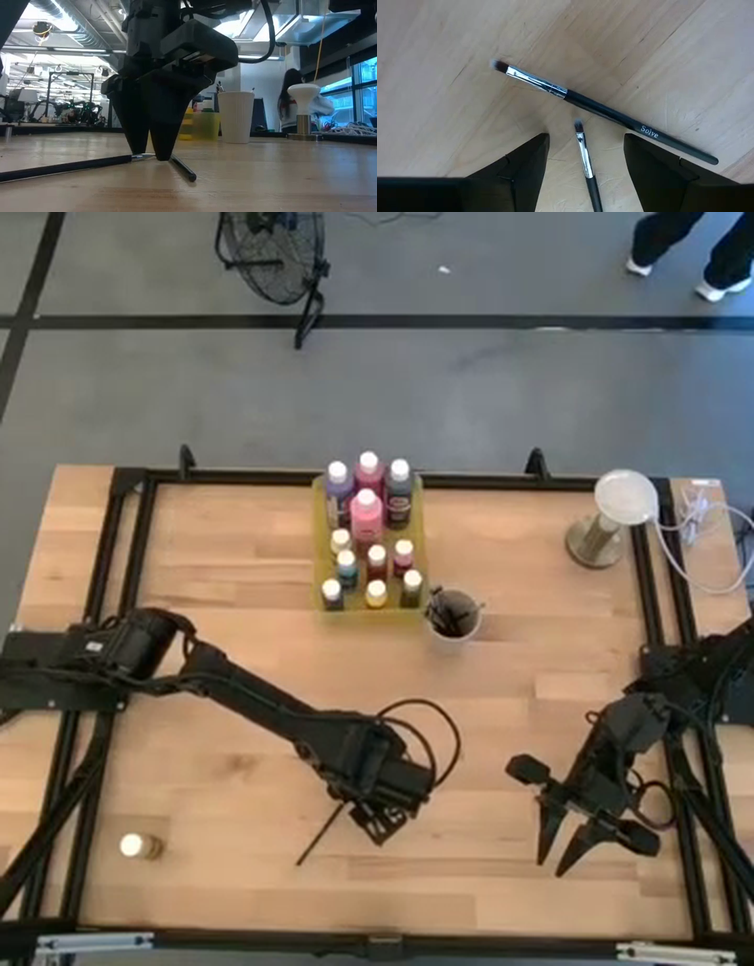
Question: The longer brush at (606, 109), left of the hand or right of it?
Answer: right

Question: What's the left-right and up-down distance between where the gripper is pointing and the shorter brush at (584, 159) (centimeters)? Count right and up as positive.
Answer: [0.0, -0.8]

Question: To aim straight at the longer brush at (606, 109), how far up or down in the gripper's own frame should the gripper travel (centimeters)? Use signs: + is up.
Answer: 2.2

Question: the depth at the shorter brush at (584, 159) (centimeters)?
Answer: 10.7

